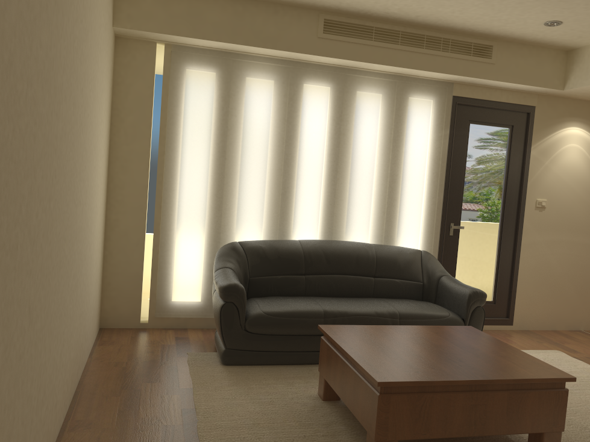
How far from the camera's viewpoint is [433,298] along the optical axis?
16.6 ft

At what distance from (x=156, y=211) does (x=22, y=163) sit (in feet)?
10.2

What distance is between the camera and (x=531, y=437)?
3059 mm

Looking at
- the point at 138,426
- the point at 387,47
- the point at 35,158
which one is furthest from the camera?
the point at 387,47

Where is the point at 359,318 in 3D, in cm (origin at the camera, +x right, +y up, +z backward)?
(52, -79, -431)

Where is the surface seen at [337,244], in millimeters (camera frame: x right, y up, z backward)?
(401, -223, -4999)

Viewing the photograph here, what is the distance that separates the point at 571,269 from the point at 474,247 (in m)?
1.24

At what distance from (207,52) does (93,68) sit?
1.63m

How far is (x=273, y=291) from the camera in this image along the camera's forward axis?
4.73 m

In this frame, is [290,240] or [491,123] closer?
[290,240]

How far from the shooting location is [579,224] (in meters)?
6.03

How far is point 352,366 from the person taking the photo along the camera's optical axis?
309cm

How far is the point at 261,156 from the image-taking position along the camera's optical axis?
5.06m

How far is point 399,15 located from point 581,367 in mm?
3520

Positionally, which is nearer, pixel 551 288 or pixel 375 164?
pixel 375 164

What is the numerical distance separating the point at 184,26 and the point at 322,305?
2.61 m

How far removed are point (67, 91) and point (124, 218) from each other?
2.40m

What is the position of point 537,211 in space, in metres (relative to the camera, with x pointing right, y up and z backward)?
(2.67, 0.11, -5.87)

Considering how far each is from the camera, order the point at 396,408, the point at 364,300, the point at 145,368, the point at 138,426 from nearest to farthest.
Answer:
the point at 396,408 < the point at 138,426 < the point at 145,368 < the point at 364,300

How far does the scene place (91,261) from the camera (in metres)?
3.90

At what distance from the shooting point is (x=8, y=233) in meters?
1.67

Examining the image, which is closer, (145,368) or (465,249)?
(145,368)

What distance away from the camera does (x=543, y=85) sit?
17.8 ft
